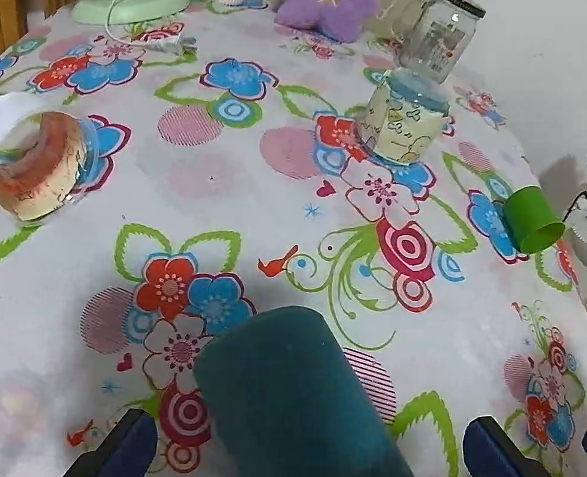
[request] Which of these two is further from the camera: the spot at pixel [264, 140], the spot at pixel [158, 166]?
[reply] the spot at pixel [264, 140]
[request] So how far away from us is the spot at pixel [216, 212] in this picture (inches)? No need to be exact.
[reply] about 9in
[request] Between the spot at pixel [320, 11] and the spot at pixel [330, 244], which is further from where the shot was taken?
[reply] the spot at pixel [320, 11]
[request] Is the spot at pixel [93, 259] at less than 20in from the camera? Yes or no?
[reply] yes
[request] Work out how far the spot at pixel [548, 354] is from the camera's viewpoint. Report lengths in inches. No need to be exact.
[reply] about 10in
[request] So how far is the spot at pixel [264, 140] from the spot at pixel [320, 11] (inches)? No need to be exact.
[reply] about 11in
